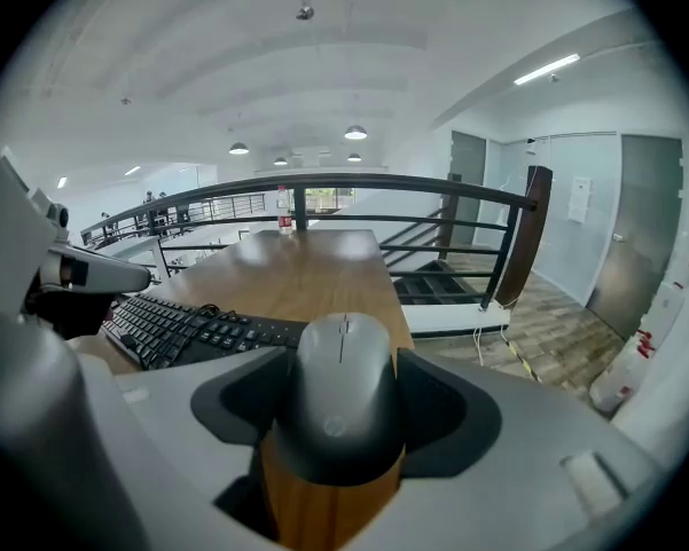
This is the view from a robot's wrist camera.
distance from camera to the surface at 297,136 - 4.84 m
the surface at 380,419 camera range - 0.06 m
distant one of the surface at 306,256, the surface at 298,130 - The surface at 298,130
